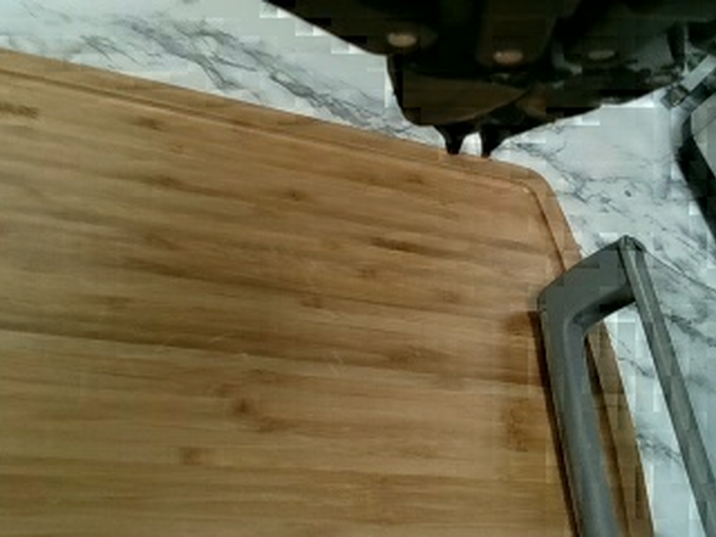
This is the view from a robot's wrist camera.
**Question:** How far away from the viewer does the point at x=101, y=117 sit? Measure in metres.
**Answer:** about 0.360 metres

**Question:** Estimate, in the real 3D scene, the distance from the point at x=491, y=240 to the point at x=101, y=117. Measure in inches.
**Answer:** about 9.1 inches

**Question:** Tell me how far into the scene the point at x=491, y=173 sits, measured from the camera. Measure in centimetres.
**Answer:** about 45.2 centimetres

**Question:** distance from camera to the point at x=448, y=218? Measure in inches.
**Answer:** about 16.3 inches

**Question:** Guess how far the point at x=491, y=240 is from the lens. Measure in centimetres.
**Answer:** about 41.9 centimetres

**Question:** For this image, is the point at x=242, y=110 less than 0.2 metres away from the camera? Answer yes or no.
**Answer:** no

